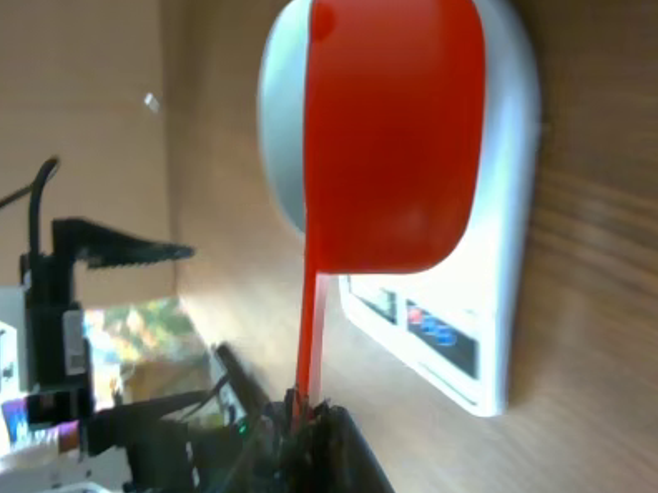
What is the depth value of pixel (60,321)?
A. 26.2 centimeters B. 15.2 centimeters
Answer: A. 26.2 centimeters
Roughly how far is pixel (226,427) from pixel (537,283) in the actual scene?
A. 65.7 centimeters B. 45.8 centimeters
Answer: B. 45.8 centimeters
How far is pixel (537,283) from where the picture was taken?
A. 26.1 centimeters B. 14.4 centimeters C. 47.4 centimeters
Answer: A. 26.1 centimeters
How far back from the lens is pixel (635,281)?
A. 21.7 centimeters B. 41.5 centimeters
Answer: A. 21.7 centimeters
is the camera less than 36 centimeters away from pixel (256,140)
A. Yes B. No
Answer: B. No
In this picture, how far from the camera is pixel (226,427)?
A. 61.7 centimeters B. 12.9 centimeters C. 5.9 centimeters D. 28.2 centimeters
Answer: A. 61.7 centimeters
